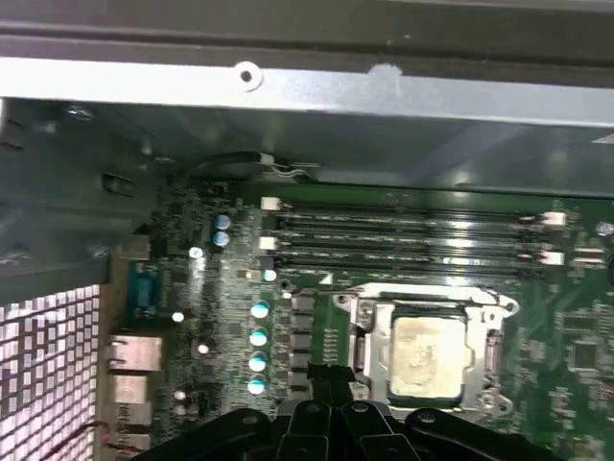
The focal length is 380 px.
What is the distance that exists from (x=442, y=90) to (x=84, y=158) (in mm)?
100

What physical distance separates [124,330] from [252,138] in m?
0.119

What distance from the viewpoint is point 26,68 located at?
63 millimetres

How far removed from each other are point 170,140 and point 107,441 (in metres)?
0.153

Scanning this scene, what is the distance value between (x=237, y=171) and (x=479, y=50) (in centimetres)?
14.7

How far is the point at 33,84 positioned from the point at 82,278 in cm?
12.1

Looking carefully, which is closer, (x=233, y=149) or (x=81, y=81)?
(x=81, y=81)

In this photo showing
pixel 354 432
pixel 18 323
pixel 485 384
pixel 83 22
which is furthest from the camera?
pixel 485 384

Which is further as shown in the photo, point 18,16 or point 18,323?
point 18,323

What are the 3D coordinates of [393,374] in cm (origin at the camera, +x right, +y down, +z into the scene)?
(4.8, 7.5, 20.6)

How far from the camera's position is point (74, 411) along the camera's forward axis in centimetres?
16.0

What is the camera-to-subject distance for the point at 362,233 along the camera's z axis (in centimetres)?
21.2

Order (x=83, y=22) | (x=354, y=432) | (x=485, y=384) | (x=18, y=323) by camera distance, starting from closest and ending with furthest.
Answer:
(x=83, y=22)
(x=354, y=432)
(x=18, y=323)
(x=485, y=384)

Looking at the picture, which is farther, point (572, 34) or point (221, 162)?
point (221, 162)

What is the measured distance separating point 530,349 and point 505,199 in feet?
0.282

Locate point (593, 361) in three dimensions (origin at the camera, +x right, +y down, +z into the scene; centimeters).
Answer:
(16.4, 7.1, 21.4)

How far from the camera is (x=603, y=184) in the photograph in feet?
0.575

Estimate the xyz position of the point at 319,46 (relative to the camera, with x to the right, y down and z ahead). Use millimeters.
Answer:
(2, -31, 62)

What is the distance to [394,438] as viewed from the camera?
0.093 metres

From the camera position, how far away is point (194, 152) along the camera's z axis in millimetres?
153

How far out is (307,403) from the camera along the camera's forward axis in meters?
0.116

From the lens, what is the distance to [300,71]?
0.063 m

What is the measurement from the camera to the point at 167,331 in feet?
0.646
